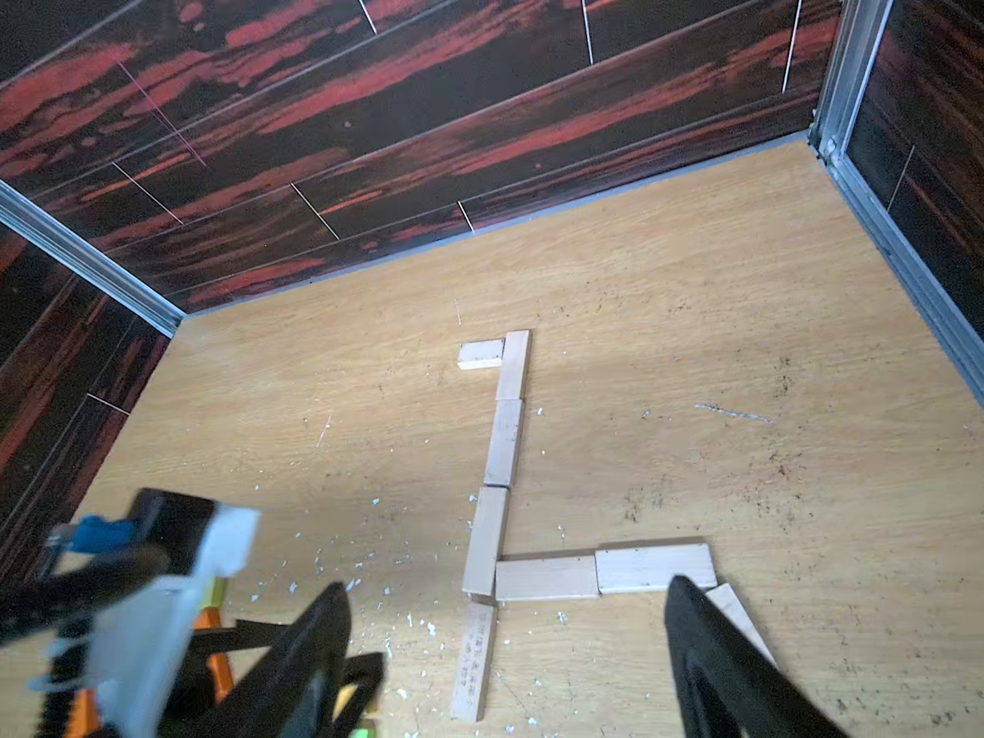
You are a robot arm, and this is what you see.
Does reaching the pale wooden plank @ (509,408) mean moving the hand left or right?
Right.
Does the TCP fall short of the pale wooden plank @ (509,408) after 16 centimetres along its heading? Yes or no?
Yes.
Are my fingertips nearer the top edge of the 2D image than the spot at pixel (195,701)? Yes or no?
Yes.
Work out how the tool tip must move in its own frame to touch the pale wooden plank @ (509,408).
Right 1.1 centimetres, down 15.4 centimetres, forward 32.3 centimetres.
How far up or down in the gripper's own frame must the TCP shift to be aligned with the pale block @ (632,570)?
Down 19.9 centimetres.
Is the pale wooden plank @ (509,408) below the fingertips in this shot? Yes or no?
No.
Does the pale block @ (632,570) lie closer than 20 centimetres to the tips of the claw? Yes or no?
No.
